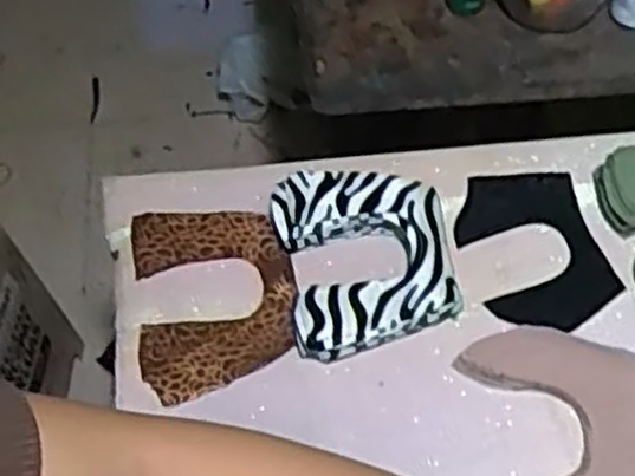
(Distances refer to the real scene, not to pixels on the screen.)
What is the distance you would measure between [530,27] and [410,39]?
0.121 m

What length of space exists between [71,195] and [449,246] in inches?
44.78

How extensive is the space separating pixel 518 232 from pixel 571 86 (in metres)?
0.200

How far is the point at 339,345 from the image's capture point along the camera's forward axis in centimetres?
65.8

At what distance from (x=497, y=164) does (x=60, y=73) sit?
1245mm

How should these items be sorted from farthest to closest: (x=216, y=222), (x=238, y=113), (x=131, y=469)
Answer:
(x=238, y=113), (x=216, y=222), (x=131, y=469)

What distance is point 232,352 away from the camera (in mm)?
682

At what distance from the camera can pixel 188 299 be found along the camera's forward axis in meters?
0.712

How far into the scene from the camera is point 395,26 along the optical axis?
90.9cm

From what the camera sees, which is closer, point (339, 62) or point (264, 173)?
point (264, 173)

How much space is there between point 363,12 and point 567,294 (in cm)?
37.3

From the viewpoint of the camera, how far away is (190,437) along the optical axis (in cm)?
35.9

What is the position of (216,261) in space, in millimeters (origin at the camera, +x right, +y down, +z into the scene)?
(-82, 20, 733)

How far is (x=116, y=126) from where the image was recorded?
1778 mm

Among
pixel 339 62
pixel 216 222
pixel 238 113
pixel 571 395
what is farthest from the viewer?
pixel 238 113

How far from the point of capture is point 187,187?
760mm

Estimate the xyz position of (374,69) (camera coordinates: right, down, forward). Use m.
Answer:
(0.056, -0.166, 0.871)

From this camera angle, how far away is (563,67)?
2.832ft

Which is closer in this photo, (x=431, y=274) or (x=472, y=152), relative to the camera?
(x=431, y=274)

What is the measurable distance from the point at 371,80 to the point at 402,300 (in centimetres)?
26.5

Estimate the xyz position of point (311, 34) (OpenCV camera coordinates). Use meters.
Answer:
(-0.006, -0.208, 0.911)

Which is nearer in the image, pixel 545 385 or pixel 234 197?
pixel 545 385

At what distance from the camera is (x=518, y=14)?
0.885 metres
